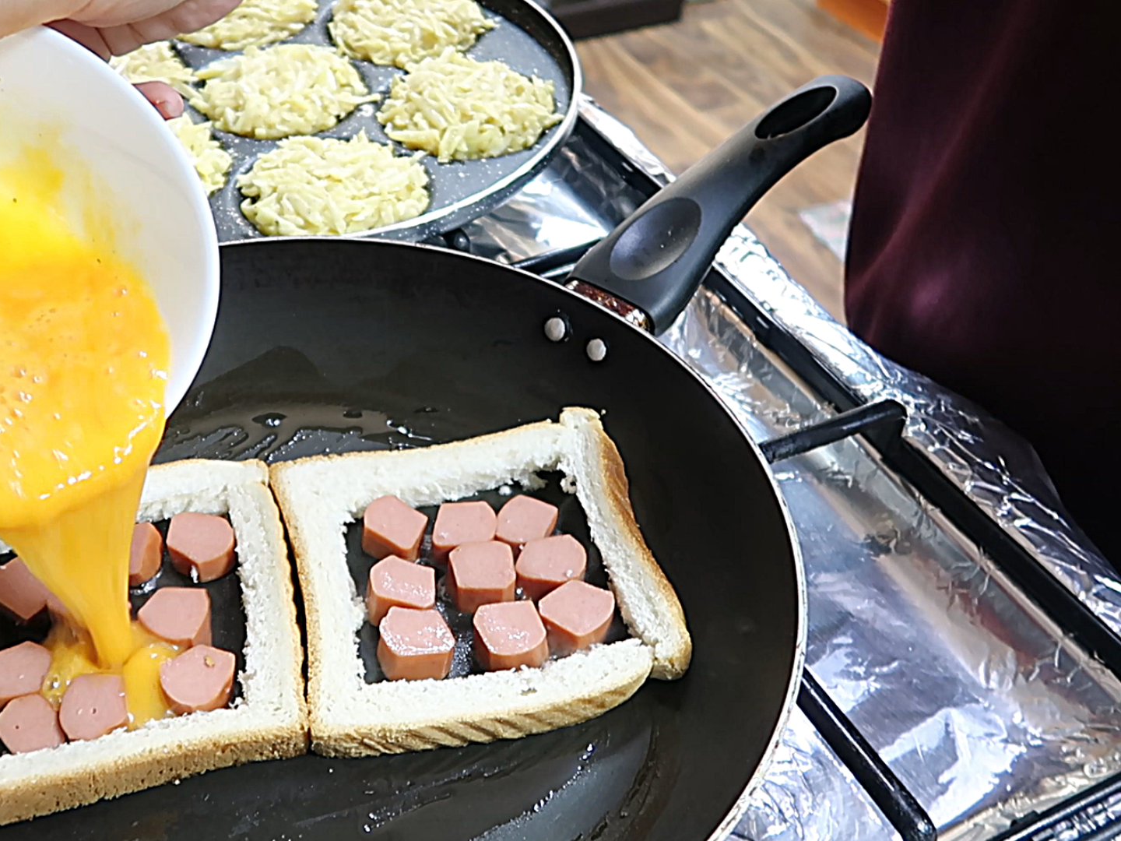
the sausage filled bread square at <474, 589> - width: 100 mm
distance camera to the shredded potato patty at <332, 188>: 555 mm
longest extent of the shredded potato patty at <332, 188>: 67 mm
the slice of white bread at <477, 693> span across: 98 mm
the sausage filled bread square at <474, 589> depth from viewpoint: 428 mm
